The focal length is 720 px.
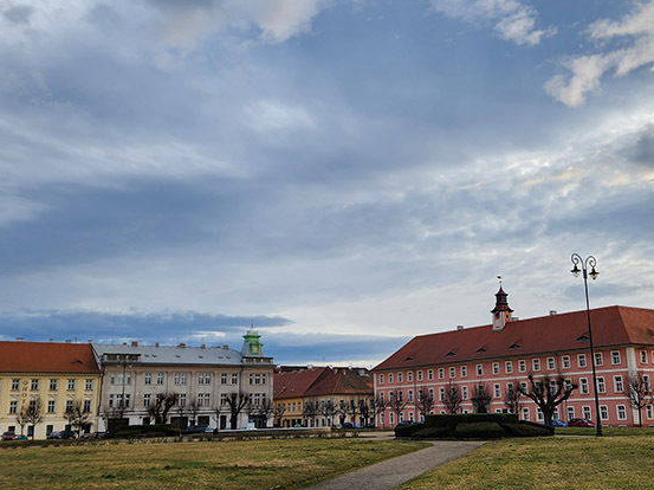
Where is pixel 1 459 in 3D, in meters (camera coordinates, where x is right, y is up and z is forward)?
(-15.40, -10.23, 36.15)

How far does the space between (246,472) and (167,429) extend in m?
35.6

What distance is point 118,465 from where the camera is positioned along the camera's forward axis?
98.7 ft

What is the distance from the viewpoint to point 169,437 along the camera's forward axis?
187ft

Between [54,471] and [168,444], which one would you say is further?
[168,444]

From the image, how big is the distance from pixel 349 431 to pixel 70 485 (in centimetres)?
4557

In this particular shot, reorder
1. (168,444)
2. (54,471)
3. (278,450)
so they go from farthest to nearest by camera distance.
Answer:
(168,444), (278,450), (54,471)

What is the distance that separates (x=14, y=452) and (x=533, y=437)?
30.4 m

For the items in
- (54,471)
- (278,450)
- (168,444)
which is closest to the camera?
(54,471)

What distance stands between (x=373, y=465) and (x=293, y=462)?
10.7ft

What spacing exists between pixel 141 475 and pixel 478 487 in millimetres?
12230

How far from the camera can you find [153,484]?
74.3 ft

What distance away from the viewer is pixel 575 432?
4994 centimetres

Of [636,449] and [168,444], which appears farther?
[168,444]

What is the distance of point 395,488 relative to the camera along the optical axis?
20968mm

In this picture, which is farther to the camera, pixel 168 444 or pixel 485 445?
pixel 168 444

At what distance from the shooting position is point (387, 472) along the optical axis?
25983 mm

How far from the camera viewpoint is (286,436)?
194 ft

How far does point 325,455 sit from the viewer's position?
33522mm

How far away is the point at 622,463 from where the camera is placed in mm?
23749

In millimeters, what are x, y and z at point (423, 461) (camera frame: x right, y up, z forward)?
(4154, -9084, 30308)

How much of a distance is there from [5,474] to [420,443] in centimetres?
2340

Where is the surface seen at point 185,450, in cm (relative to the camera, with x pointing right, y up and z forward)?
(-755, -1110, 4009)
